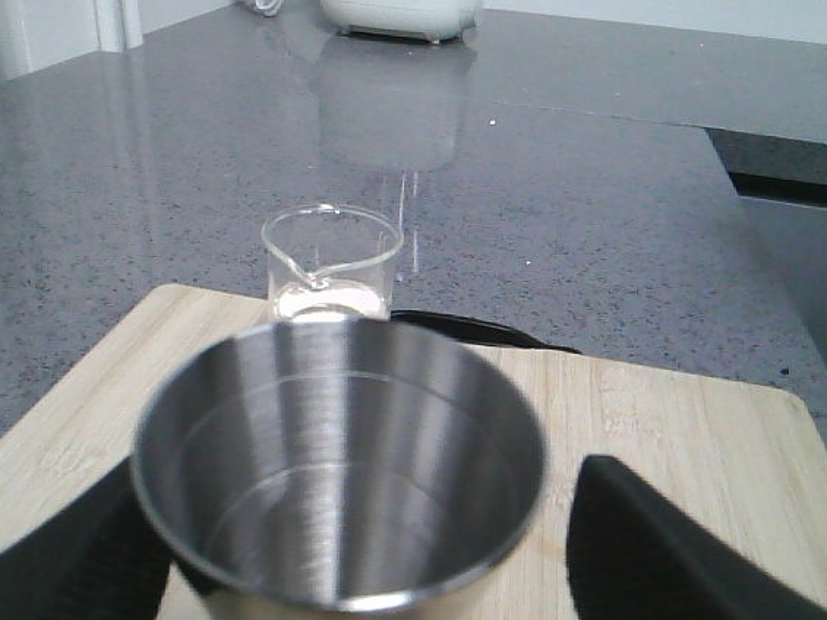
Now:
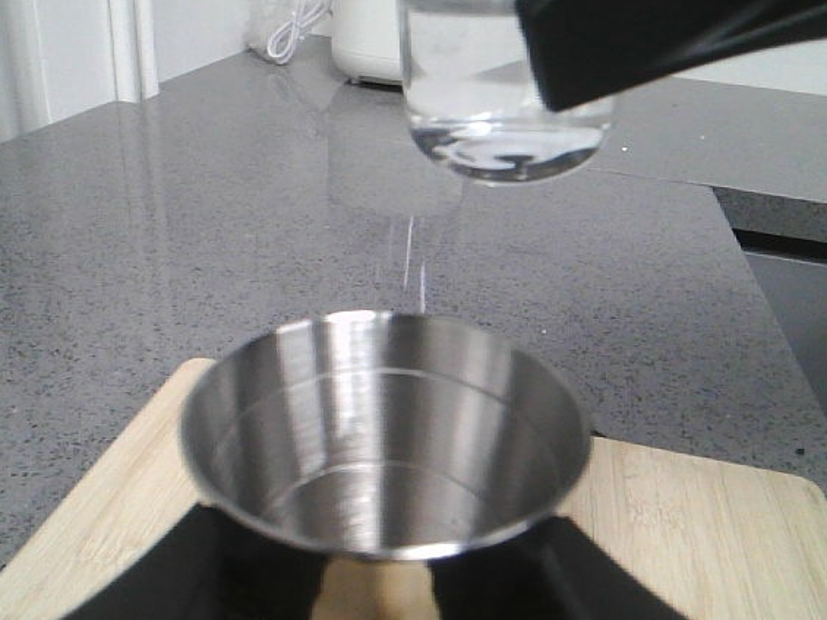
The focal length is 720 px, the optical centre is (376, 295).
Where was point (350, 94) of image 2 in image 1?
[339, 44]
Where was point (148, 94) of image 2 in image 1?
[132, 44]
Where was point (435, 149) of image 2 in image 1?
moved
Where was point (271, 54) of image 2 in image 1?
[259, 6]
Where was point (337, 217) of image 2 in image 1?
[321, 158]
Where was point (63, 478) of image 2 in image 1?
[30, 399]
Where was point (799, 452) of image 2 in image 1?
[784, 372]
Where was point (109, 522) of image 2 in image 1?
[71, 433]
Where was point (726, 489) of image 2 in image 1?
[706, 401]
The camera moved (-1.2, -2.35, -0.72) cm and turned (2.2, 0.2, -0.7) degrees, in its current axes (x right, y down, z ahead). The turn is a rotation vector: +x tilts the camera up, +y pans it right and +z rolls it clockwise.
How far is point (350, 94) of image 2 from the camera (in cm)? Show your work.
In image 1: (339, 44)
Lens distortion: small
Corrected for the turn = (339, 44) rotated by (-2.2, -0.2, 0.7) degrees = (340, 74)
Shift in y = 74 - 94 = -20 px
Pixels from centre = 74 - 295 = -221 px
Depth = (focal length * move down - pixels from centre * move ahead) / shift = (720 * (-2.35) - (-221) * (-0.72)) / (-20) = (-1692 - 159.12) / (-20) = -1851.12 / (-20) = 92.6 cm
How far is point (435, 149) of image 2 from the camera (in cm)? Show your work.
In image 1: it moved, so can't triangulate
Depth ≈ 14.6 cm
